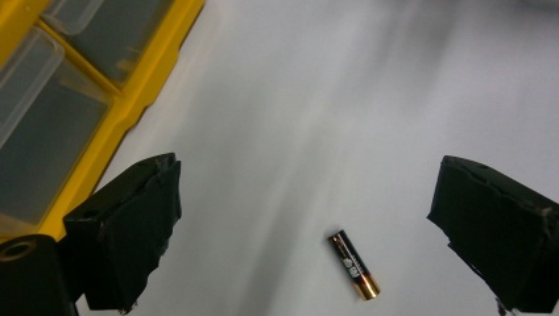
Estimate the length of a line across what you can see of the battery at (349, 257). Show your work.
Real size ~ 4.8 cm
Edge pixels: (336, 234), (372, 298)
Apparent size = sqrt((372 - 336)**2 + (298 - 234)**2) = 73 px
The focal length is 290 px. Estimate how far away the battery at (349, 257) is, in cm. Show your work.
Distance from the camera = focal length * real size / apparent size = 290 * 4.8 / 73 = 19.1 cm
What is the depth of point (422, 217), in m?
0.219
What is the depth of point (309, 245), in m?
0.215
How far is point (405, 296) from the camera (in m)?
0.204
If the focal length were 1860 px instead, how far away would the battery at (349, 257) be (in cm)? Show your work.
Distance from the camera = focal length * real size / apparent size = 1860 * 4.8 / 73 = 122.3 cm
